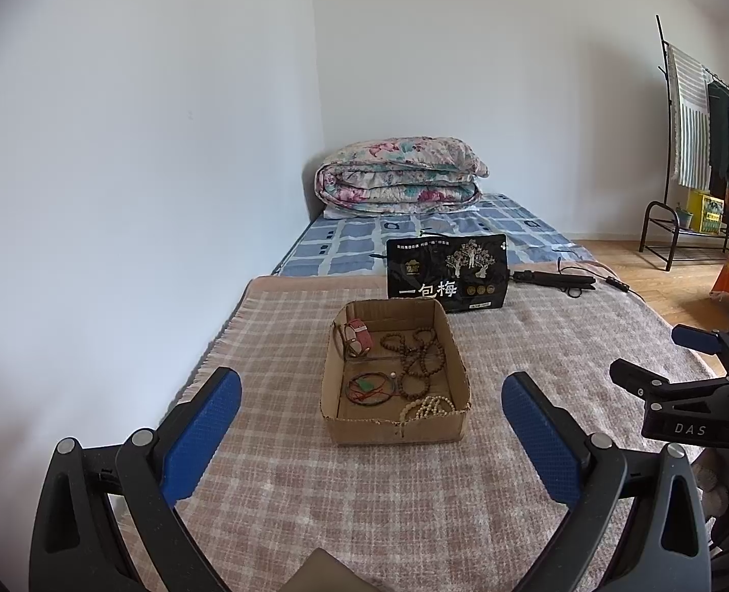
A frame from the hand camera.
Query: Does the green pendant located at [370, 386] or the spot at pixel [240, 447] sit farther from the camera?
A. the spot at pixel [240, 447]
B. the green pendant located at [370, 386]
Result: B. the green pendant located at [370, 386]
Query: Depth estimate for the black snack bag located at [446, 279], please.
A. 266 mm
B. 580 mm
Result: B. 580 mm
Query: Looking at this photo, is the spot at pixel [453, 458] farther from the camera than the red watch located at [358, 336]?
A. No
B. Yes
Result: A. No
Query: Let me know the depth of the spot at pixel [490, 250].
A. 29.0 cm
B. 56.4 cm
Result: B. 56.4 cm
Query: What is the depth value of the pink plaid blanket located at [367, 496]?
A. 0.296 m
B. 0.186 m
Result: A. 0.296 m
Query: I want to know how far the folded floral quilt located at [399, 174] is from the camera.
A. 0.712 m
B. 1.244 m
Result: B. 1.244 m
